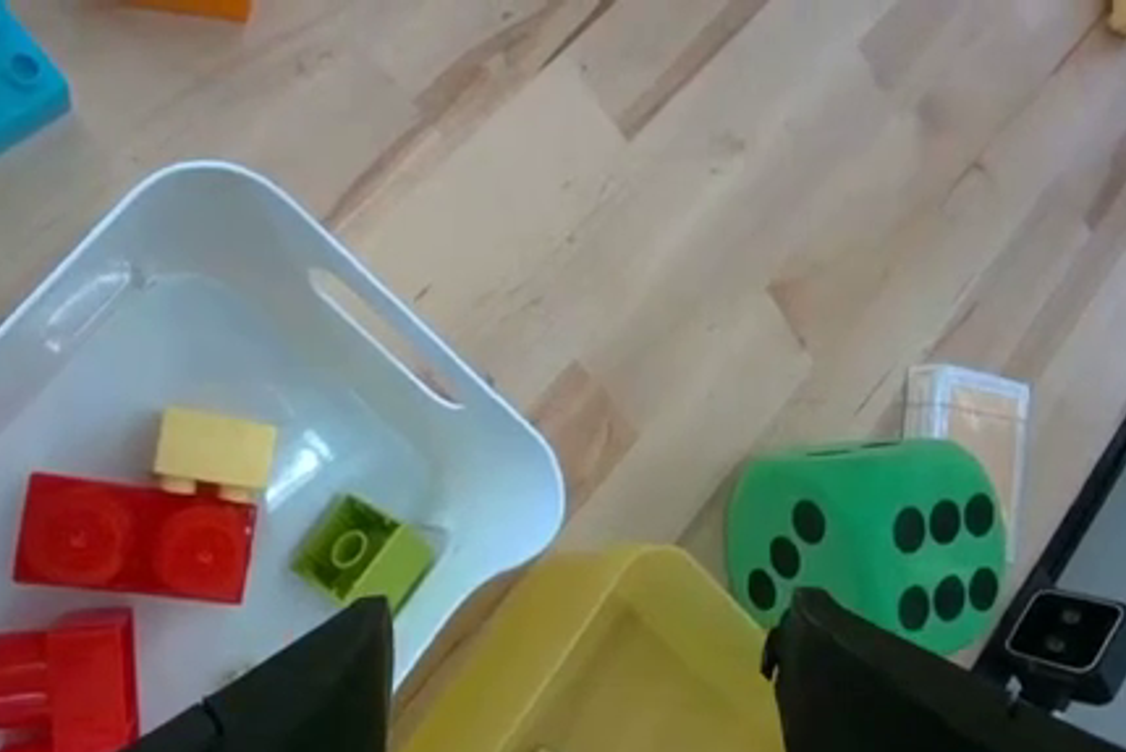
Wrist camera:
When swapping the green block near (868, 520) and the yellow block near (216, 449), which object travels toward the right of the frame: the green block near (868, 520) or the yellow block near (216, 449)?

the yellow block

Reading the photo right to left like a line of Arabic text, do you come to the green block near (868, 520) before or after the photo's centre?

before

